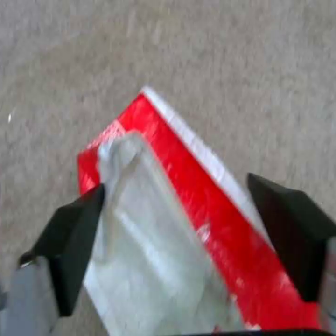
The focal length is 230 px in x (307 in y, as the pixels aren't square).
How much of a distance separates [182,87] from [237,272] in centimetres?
10.3

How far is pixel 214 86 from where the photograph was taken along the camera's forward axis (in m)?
0.17

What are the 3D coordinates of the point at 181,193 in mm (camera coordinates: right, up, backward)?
(8, -13, -158)

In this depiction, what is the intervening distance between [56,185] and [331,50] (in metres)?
0.23

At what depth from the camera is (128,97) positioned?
6.58 inches

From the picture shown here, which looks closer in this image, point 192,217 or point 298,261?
point 298,261

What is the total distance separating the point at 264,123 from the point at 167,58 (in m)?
0.08

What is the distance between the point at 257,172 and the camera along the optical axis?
0.497ft

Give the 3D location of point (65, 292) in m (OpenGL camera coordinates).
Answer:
(-0.040, -0.036, -0.088)

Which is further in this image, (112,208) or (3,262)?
(112,208)

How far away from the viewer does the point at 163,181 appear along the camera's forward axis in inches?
6.32

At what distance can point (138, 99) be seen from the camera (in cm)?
16.6

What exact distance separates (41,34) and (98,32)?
4.7cm

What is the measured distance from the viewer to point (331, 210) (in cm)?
14.5

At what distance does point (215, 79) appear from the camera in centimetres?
17.6

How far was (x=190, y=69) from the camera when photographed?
0.584ft

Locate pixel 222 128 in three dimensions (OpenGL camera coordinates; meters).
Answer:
(0.037, 0.021, -0.161)

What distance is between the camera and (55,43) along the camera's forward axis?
181 millimetres

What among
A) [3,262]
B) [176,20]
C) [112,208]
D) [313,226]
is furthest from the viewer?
[176,20]

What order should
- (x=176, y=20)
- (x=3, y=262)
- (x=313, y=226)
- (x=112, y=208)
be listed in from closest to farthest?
(x=313, y=226)
(x=3, y=262)
(x=112, y=208)
(x=176, y=20)

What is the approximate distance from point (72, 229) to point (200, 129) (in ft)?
0.32

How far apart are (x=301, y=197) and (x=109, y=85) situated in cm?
13.4

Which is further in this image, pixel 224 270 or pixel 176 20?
pixel 176 20
